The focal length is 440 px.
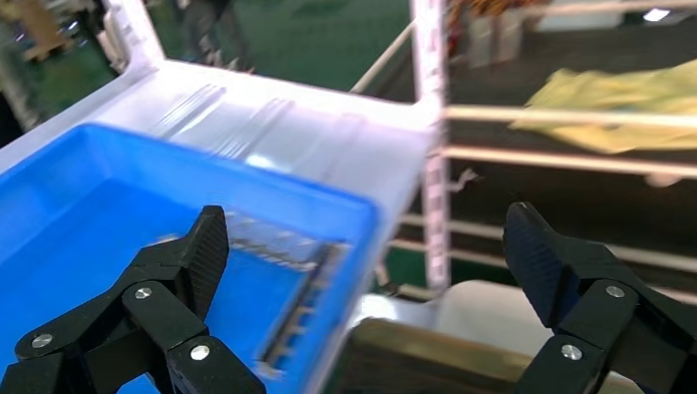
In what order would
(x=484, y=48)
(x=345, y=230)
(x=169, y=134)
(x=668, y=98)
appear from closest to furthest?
(x=345, y=230)
(x=169, y=134)
(x=668, y=98)
(x=484, y=48)

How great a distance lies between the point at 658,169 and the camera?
35.76 inches

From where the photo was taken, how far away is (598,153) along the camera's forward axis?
0.969 meters

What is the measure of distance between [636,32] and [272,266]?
1408mm

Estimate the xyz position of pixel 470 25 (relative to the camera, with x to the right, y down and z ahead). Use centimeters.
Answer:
(36.5, -51.4, 131.0)

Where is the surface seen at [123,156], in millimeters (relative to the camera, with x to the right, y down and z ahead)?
(-253, -45, 483)

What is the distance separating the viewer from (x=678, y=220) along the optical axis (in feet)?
4.104

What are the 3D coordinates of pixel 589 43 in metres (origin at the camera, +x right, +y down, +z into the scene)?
(0.717, -0.458, 1.308)

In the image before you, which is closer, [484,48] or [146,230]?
[146,230]

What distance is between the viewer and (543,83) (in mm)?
1190

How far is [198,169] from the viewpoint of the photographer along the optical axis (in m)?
0.440

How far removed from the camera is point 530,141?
3.419 ft

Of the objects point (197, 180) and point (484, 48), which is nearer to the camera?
point (197, 180)

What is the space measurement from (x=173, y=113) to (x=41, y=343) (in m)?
0.598

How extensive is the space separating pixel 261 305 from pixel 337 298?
0.345ft

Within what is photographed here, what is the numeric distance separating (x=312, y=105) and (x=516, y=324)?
462mm

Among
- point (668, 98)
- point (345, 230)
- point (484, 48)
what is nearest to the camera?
point (345, 230)

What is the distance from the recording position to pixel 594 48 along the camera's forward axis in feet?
4.187

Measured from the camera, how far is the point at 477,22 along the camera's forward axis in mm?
1298

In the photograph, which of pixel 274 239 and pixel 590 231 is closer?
pixel 274 239

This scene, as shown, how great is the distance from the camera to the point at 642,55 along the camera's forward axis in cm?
120.5

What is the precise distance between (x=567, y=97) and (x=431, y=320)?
69.6cm

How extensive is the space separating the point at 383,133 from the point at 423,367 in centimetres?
33.5
